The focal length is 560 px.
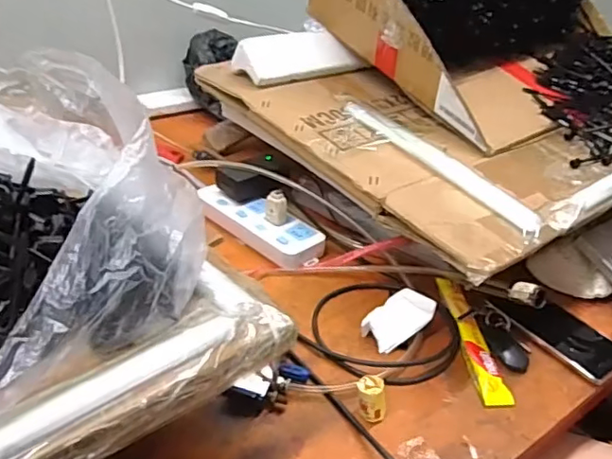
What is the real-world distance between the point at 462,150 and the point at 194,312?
1.475 ft

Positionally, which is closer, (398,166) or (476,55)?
(398,166)

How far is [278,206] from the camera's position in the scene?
0.748 metres

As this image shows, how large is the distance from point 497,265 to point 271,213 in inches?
12.49

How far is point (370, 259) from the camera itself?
2.375 ft

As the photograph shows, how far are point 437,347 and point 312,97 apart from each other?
40.0cm

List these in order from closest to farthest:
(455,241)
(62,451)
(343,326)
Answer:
(62,451) < (455,241) < (343,326)

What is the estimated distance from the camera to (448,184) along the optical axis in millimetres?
657

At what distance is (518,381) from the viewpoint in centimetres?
57.8

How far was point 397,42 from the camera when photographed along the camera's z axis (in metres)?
0.775

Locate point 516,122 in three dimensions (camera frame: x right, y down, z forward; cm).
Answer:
(30.0, -15.1, 78.0)

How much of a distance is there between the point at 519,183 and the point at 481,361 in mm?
233

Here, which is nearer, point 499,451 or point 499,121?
point 499,451

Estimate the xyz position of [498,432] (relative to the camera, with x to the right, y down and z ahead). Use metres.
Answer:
(0.188, 0.197, 0.519)

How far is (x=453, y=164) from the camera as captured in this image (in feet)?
2.248

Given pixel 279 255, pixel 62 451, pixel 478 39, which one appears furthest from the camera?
pixel 478 39

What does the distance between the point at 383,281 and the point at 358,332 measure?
10.3 centimetres

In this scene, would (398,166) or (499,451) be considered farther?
(398,166)

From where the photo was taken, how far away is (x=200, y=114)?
1130 mm

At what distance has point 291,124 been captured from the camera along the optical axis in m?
0.762

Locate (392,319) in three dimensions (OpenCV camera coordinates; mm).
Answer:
(98, 101, 616)

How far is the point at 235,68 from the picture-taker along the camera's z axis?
86.7 centimetres

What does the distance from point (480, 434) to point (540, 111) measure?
0.502m
